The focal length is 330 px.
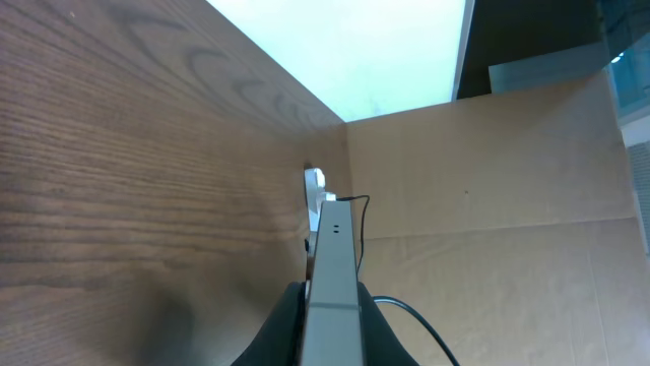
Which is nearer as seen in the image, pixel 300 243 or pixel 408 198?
pixel 300 243

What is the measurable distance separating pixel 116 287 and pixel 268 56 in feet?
1.598

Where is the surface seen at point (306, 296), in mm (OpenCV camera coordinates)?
(-6, 29, 86)

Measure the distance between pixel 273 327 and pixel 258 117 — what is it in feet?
1.712

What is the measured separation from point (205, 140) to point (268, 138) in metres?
0.178

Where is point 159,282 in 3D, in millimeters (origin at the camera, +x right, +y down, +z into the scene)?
(-165, 97, 322)

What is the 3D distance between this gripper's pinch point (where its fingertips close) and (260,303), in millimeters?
436

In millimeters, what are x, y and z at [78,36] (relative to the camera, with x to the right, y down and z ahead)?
(-209, -123, 273)

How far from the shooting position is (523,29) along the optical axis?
852mm

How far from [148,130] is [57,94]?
0.282 ft

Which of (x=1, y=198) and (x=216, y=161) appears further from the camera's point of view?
(x=216, y=161)

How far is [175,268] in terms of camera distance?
343mm

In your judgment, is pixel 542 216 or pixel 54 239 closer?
pixel 54 239

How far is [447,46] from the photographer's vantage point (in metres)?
0.671

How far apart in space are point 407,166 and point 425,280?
361mm

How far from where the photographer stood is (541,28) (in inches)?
33.64

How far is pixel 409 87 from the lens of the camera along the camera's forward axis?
887 millimetres

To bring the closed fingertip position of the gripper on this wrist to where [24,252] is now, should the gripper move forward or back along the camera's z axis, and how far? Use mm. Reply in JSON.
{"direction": "forward", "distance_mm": 124}

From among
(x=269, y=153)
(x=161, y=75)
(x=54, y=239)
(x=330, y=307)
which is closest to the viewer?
(x=330, y=307)

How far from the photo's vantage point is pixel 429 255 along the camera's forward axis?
40.35 inches

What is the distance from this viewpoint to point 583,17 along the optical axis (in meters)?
0.849

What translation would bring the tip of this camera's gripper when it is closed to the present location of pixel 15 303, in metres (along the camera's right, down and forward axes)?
(-0.201, 0.044, 0.117)

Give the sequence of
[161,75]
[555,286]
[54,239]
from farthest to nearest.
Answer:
[555,286]
[161,75]
[54,239]

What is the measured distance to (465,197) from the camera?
1001mm

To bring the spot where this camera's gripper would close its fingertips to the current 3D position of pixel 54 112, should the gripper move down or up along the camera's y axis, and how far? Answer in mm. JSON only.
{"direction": "up", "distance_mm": 88}

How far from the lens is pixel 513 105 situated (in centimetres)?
97.1

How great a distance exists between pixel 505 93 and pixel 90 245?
3.507ft
